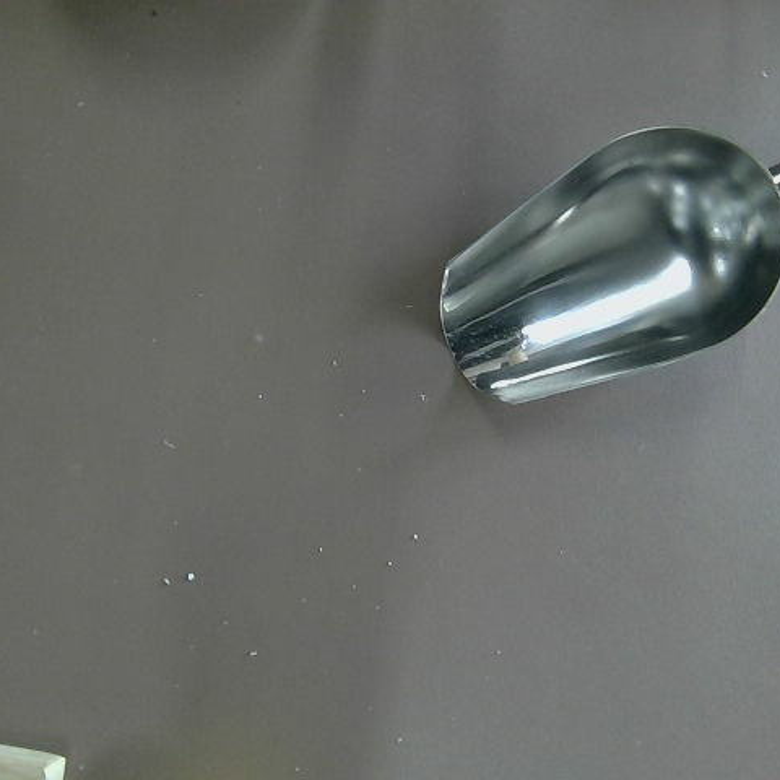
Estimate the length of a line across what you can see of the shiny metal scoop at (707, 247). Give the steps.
True span ≈ 9.0 cm
Edge pixels: (662, 128), (739, 329)
Apparent span = √((739 − 662)² + (329 − 128)²) = 215 px
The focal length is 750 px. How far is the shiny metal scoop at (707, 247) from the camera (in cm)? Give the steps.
Depth = focal length × true span / apparent span = 750 × 9.0 / 215 = 31.4 cm
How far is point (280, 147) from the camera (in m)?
0.362
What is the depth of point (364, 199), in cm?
35.7
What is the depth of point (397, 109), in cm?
36.3
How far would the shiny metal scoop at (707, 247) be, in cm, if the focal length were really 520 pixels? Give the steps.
Depth = focal length × true span / apparent span = 520 × 9.0 / 215 = 21.8 cm
